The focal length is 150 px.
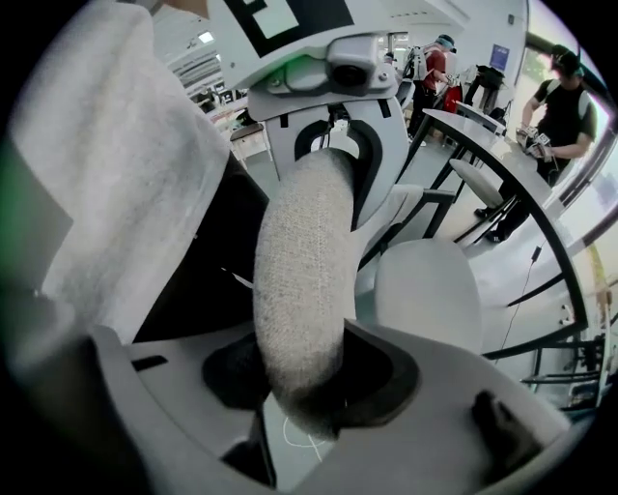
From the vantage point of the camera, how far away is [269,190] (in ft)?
4.78

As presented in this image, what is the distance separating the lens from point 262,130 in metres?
1.34
